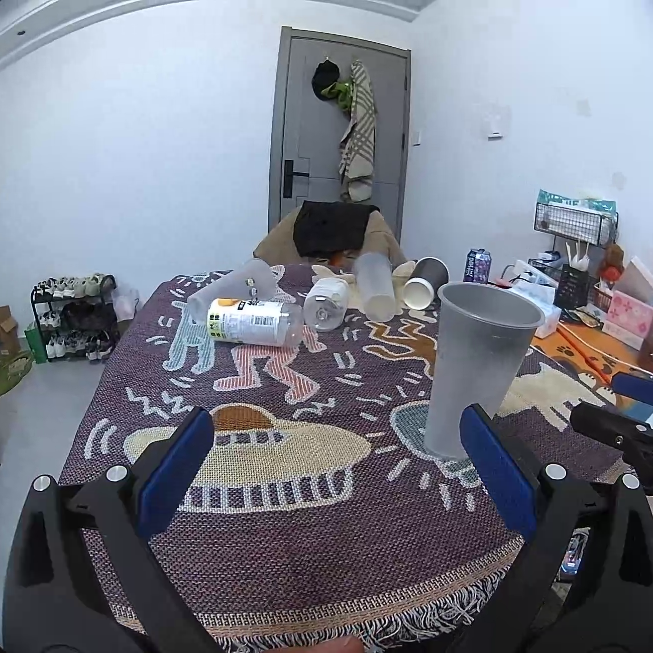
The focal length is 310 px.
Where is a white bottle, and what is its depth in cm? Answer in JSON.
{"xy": [233, 320], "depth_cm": 40.4}
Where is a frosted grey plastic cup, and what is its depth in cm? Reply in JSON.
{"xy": [487, 325], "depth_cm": 18.4}
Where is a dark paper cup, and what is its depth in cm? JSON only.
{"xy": [431, 273], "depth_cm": 62.7}
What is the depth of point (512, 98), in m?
0.91
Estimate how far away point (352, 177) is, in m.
1.68
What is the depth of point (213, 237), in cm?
173.2
